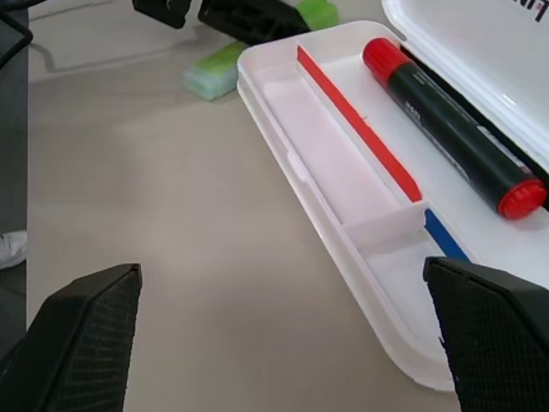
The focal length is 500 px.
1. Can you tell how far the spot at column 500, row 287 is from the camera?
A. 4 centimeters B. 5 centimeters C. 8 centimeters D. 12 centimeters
C. 8 centimeters
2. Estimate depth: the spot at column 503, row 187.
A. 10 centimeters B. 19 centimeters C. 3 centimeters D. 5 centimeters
B. 19 centimeters
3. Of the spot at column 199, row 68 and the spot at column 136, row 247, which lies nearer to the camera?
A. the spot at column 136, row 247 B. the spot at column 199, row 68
A. the spot at column 136, row 247
